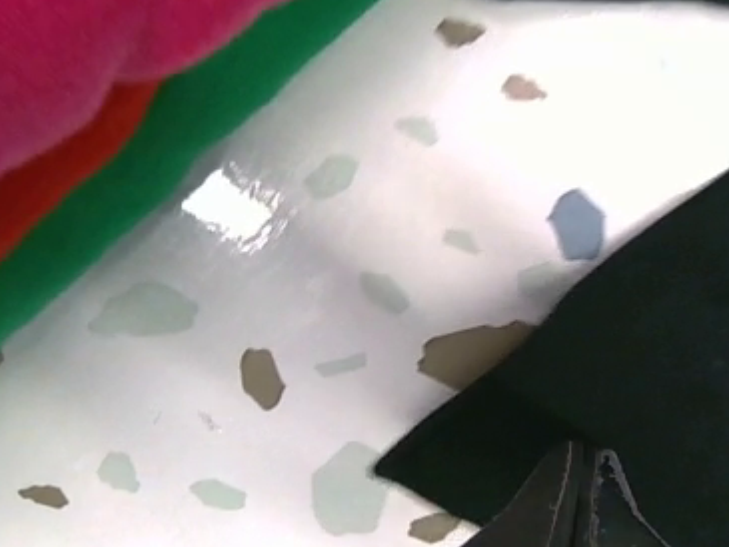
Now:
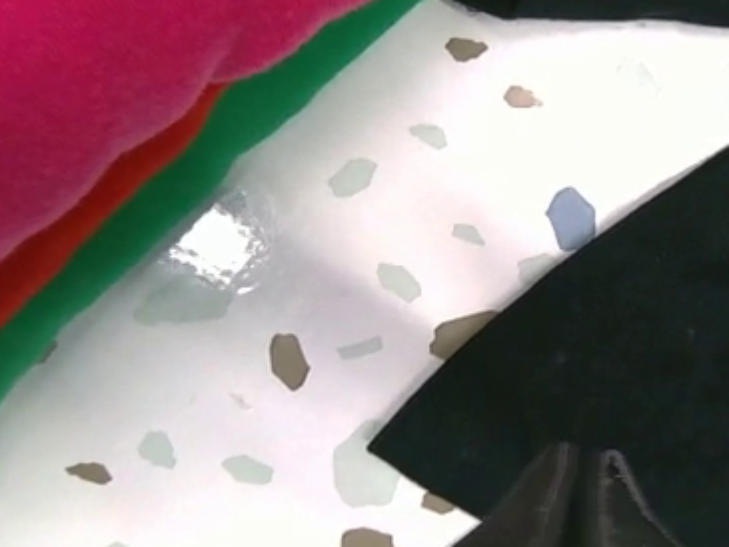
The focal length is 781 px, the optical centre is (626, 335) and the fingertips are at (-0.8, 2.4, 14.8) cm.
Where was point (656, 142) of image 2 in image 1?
[676, 143]
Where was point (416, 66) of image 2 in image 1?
[403, 52]
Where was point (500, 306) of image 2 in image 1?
[497, 321]
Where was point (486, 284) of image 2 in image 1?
[481, 296]
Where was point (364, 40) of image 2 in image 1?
[336, 24]
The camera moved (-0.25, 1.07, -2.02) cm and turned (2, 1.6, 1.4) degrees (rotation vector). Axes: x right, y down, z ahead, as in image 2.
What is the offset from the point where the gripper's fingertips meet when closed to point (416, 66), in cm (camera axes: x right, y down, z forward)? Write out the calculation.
Same point in image 1: (403, 52)
Lens distortion: small
Without the rotation = (403, 52) rotated by (-2, -1.6, -1.4) degrees = (375, 86)
Shift in x = 375 − 416 = -41 px
Pixels from centre = 375 − 626 = -251 px
Depth = (focal length × move right − pixels from centre × move ahead) / shift = (781 × (-0.25) − (-251) × (-2.02)) / (-41) = (-195.25 − 507.02) / (-41) = -702.27 / (-41) = 17.1 cm
Right of the camera = (x − centre x) × depth / focal length = (416 − 626) × 17.1 / 781 = -4.6 cm
Down from the camera = (y − centre y) × depth / focal length = (66 − 335) × 17.1 / 781 = -5.9 cm
Offset = (right, down, depth) − fingertips = (-4.6, -5.9, 17.1) − (-0.8, 2.4, 14.8) = (-3.8, -8.3, 2.3) cm
If I closed now, would that point be between the fingertips? no
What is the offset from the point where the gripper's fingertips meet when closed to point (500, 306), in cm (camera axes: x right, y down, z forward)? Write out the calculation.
Same point in image 1: (497, 321)
Lens distortion: small
Without the rotation = (497, 321) rotated by (-2, -1.6, -1.4) degrees = (475, 352)
Shift in y = 352 − 306 = 46 px
Pixels from centre = 352 − 335 = 17 px
Depth = (focal length × move down − pixels from centre × move ahead) / shift = (781 × 1.07 − 17 × (-2.02)) / 46 = (835.67 − (-34.34)) / 46 = 870.01 / 46 = 18.9 cm
Right of the camera = (x − centre x) × depth / focal length = (500 − 626) × 18.9 / 781 = -3.0 cm
Down from the camera = (y − centre y) × depth / focal length = (306 − 335) × 18.9 / 781 = -0.7 cm
Offset = (right, down, depth) − fingertips = (-3.0, -0.7, 18.9) − (-0.8, 2.4, 14.8) = (-2.2, -3.1, 4.1) cm
If I closed now, would that point be between the fingertips? no
